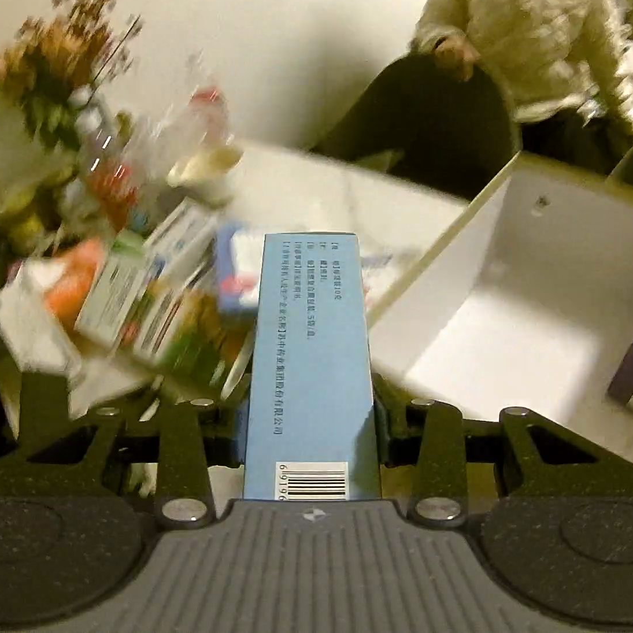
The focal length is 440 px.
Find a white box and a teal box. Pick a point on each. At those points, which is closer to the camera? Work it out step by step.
White box: pixel (525, 305), depth ~ 39.4 cm
Teal box: pixel (310, 443), depth ~ 10.3 cm
Depths: 10.3 < 39.4
Answer: teal box
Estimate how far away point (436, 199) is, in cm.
55.4
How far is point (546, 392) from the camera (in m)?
0.321
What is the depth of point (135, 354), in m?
0.407
